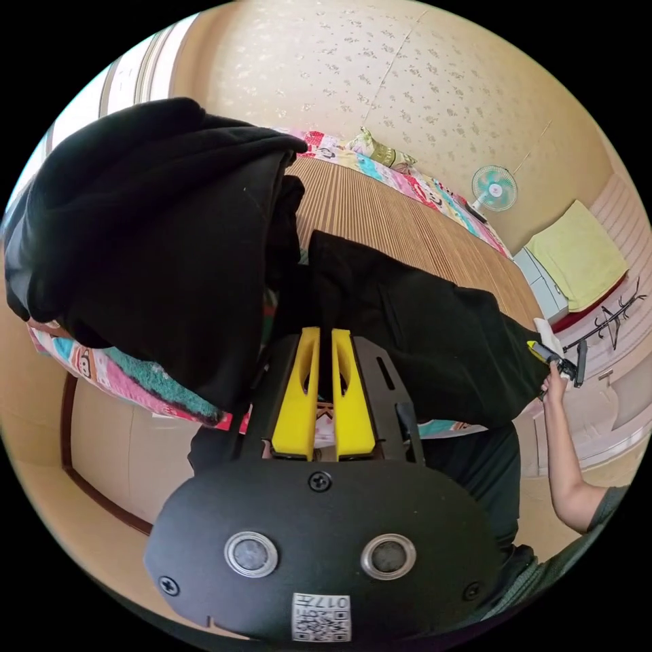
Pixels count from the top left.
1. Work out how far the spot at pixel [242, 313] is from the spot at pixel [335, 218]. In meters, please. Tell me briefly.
0.456 meters or so.
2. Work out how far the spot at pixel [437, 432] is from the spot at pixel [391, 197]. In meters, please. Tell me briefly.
0.820 meters or so.
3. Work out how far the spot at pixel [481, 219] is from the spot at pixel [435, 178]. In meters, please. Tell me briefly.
0.515 meters or so.
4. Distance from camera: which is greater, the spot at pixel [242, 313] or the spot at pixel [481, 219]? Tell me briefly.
The spot at pixel [481, 219] lies farther out.
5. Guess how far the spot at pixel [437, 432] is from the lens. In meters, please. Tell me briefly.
It's 0.295 meters away.
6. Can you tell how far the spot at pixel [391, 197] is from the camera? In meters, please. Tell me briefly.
Roughly 0.648 meters.
